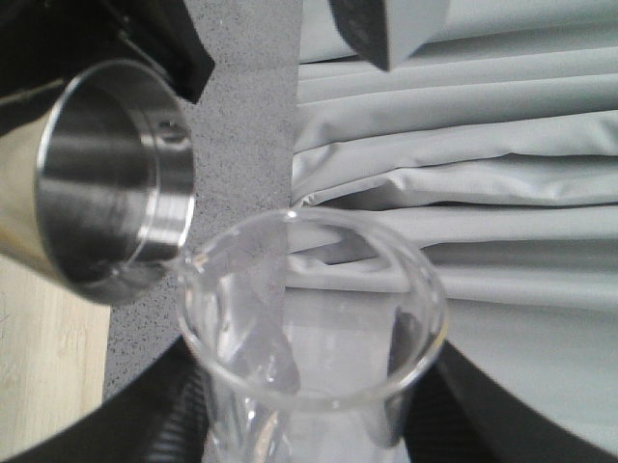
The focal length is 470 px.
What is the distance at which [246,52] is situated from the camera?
47.4 cm

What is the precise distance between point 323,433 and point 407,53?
86 mm

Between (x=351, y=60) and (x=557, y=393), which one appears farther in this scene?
(x=351, y=60)

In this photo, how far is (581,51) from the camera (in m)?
0.500

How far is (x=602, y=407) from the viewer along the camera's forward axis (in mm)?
489

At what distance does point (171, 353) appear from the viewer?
0.093m

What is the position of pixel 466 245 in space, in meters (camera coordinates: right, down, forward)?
(0.170, 0.027, 0.522)

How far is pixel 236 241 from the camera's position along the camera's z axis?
0.108m

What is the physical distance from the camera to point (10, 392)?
8.78 inches

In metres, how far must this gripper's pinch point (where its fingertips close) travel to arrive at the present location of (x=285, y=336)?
0.025

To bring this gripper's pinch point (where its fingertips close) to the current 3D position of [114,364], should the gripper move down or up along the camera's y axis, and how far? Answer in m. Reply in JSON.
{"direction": "down", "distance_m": 0.062}

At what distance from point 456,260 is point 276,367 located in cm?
42.9

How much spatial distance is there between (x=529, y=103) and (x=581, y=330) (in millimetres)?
253

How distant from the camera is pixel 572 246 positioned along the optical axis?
495mm

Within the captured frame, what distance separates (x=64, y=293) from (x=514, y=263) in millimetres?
432

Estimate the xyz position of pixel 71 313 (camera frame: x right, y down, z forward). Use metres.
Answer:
(-0.129, 0.050, 0.256)

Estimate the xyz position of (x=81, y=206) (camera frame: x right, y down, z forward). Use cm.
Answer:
(-5.0, -0.3, 10.2)

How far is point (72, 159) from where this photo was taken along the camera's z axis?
0.099m

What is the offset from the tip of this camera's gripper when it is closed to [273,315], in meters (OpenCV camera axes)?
(-0.012, -0.005, 0.017)

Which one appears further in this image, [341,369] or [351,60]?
[351,60]

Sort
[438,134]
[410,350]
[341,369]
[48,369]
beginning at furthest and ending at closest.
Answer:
1. [438,134]
2. [48,369]
3. [341,369]
4. [410,350]

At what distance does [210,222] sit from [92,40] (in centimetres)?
30.8

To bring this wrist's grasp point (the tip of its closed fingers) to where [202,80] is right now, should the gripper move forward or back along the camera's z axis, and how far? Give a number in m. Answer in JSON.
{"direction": "forward", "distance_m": 0.051}

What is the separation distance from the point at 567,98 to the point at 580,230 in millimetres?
140

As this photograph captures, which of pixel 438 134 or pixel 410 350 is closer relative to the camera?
pixel 410 350

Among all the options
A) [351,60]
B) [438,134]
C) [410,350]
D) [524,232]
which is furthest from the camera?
[351,60]

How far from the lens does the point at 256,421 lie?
8.7cm
